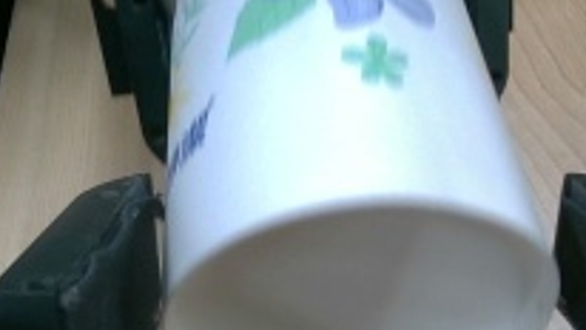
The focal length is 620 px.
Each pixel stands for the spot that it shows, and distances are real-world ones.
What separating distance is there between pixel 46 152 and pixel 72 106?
0.027 m

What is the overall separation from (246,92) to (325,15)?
0.015 meters

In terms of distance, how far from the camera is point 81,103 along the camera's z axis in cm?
29.5

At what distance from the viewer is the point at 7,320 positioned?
0.066m

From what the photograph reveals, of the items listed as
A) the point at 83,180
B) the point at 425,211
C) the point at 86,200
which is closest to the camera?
the point at 425,211

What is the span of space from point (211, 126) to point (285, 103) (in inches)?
0.44

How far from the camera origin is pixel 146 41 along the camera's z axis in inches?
4.95

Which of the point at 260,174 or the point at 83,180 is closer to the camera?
the point at 260,174

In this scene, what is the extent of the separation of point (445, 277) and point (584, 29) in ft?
0.734

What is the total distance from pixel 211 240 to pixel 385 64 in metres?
0.030

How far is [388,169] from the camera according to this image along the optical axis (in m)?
0.068

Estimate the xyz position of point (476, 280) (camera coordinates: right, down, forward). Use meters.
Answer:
(0.024, 0.015, 0.079)

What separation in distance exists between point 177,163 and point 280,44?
0.021 meters

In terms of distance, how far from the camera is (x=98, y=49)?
0.317 meters

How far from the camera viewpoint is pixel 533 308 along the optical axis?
0.082m

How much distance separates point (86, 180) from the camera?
0.266 meters

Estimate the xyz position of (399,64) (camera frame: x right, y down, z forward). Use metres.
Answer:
(0.013, -0.013, 0.078)

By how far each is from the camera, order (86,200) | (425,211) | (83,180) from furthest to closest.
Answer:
(83,180) → (86,200) → (425,211)

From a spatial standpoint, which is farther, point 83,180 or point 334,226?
point 83,180

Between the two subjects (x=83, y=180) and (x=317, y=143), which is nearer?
(x=317, y=143)

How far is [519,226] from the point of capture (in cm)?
7.1

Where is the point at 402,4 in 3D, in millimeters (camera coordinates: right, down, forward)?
(15, -22, 84)

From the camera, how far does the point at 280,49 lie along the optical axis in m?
0.080
